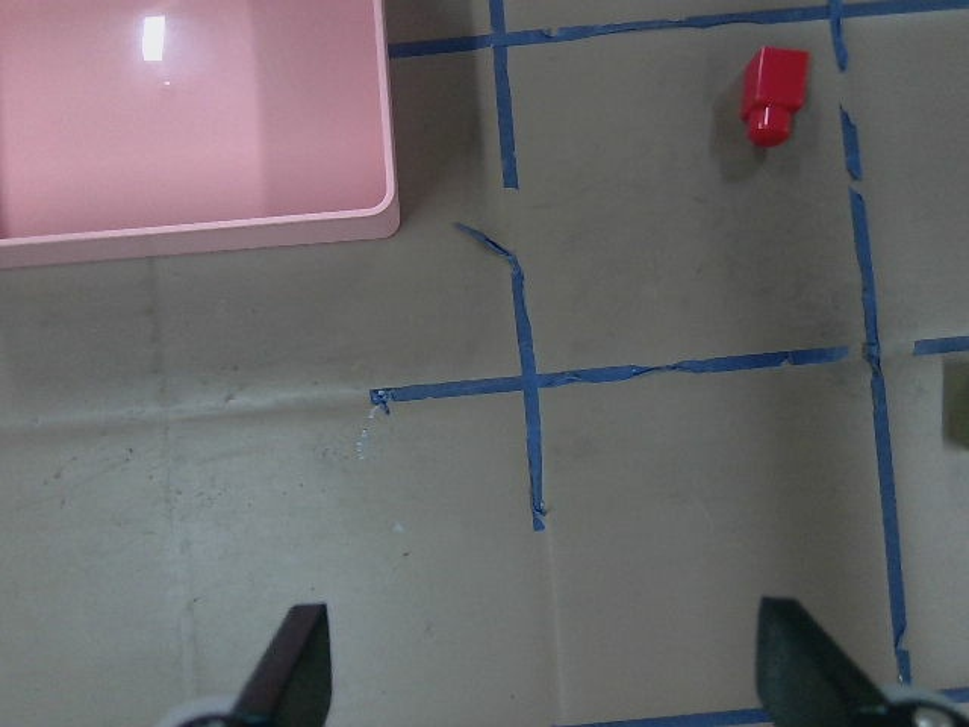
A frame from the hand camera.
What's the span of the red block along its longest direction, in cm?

6.0 cm

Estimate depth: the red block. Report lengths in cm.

45.6 cm

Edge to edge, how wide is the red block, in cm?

3.8 cm

